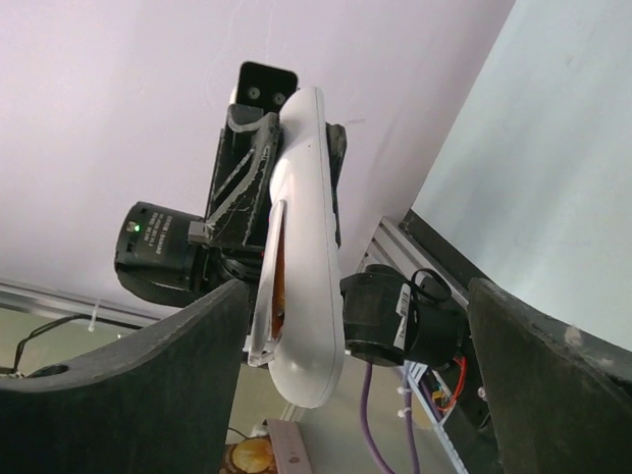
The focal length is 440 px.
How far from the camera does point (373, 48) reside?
643 millimetres

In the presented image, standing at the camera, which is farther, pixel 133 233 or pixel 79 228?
pixel 79 228

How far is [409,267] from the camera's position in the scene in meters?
0.61

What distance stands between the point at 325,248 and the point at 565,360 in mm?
88

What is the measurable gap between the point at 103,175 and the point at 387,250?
0.43 meters

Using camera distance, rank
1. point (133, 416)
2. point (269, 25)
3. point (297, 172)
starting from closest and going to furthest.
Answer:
1. point (133, 416)
2. point (297, 172)
3. point (269, 25)

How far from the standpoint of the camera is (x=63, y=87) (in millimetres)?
598

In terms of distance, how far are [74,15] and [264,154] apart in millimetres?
533

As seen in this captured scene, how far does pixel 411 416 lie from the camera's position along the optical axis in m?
0.49

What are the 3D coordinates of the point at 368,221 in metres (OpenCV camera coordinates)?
(0.091, -0.026, 0.746)

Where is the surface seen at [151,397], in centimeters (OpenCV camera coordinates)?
(-3.0, 2.9, 8.3)

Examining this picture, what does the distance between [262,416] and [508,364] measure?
2.640 feet

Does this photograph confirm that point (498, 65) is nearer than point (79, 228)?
Yes

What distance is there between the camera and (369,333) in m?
0.39

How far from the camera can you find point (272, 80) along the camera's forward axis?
31.5cm

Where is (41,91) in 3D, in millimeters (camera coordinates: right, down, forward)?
(-349, -187, 595)

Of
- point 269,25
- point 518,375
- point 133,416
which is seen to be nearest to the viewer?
point 133,416

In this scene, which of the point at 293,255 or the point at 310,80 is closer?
the point at 293,255

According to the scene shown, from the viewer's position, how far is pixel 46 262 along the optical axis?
0.68 meters

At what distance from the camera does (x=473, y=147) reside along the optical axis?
1.845 ft

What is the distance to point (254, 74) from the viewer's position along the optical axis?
1.022 feet

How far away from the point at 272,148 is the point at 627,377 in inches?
5.81

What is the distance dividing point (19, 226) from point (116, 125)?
0.20 m
